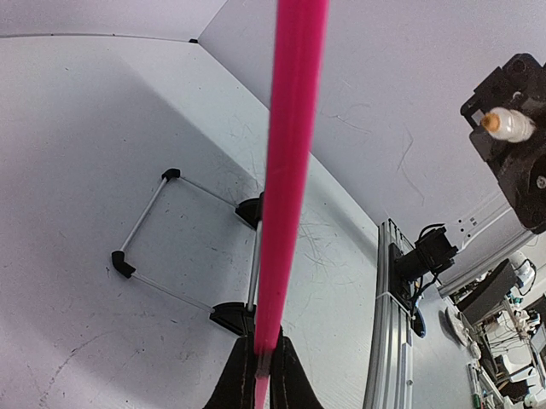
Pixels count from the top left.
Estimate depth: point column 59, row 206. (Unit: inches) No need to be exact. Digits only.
8
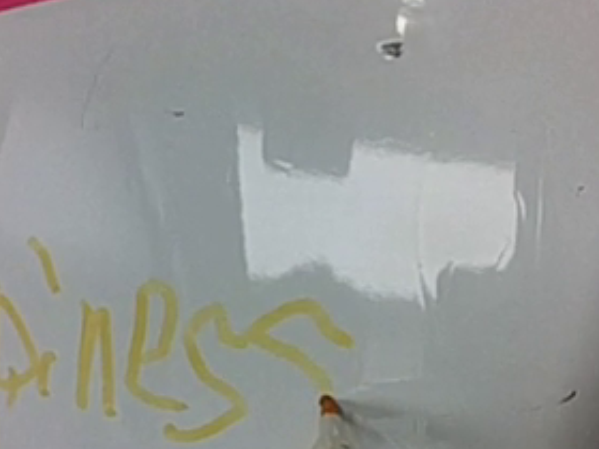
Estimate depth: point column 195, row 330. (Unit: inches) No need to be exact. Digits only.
6
